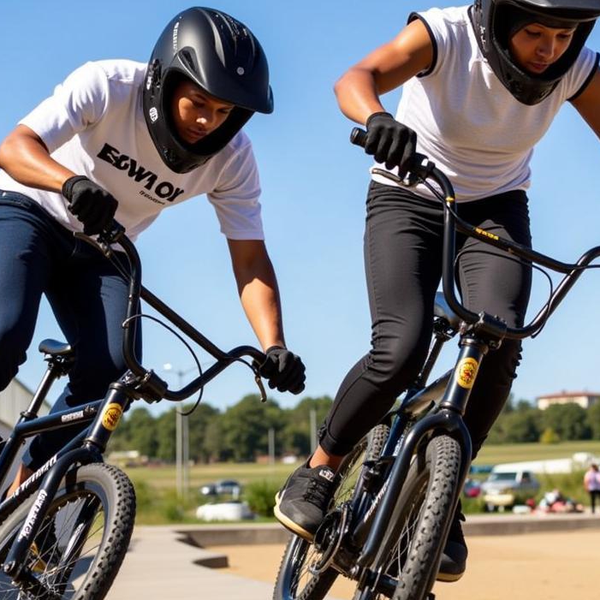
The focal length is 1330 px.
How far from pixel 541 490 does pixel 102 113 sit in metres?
55.1

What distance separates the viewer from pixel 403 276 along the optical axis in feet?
14.9

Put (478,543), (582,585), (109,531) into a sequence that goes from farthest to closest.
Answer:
(478,543) > (582,585) > (109,531)

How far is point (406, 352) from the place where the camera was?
446cm

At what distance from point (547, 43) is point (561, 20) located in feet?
0.49

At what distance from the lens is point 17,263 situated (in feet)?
15.0

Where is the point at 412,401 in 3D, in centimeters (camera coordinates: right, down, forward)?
(40, 37, 480)

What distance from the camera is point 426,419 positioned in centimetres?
405

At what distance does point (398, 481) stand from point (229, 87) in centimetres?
134

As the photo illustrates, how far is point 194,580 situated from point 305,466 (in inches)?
300

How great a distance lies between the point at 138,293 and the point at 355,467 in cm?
136

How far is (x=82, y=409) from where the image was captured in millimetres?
4439

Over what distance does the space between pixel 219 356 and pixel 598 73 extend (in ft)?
5.38

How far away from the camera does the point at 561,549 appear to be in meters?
24.2

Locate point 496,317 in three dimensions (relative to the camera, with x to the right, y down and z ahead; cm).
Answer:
(62, 6, 417)

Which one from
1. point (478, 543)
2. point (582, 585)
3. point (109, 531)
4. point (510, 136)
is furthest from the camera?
point (478, 543)

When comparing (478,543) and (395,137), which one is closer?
(395,137)

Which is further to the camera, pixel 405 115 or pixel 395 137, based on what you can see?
pixel 405 115

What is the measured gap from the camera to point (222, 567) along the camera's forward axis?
62.4 feet

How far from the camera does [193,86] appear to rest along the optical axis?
14.3 feet

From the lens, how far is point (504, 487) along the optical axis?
6001 centimetres

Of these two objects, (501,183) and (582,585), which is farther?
(582,585)

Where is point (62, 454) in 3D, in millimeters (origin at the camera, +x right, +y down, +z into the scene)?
(-755, 489, 4210)
